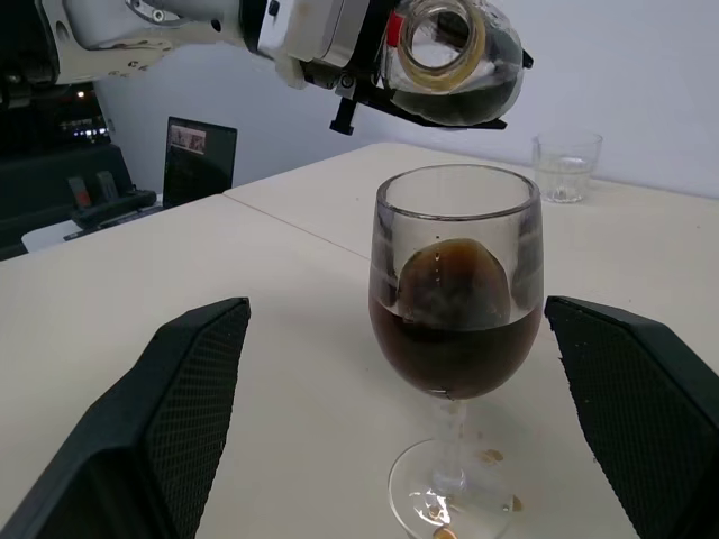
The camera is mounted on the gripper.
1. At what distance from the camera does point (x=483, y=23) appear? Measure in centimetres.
That's 16.0 cm.
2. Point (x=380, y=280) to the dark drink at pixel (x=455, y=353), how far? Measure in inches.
~1.6 in
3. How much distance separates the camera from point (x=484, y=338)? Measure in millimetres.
Point (x=484, y=338) sits about 162 mm away.
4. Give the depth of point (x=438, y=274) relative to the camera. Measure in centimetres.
It's roughly 15.5 cm from the lens.
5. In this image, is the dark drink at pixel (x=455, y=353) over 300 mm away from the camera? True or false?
False.
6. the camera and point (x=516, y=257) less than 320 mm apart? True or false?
True.
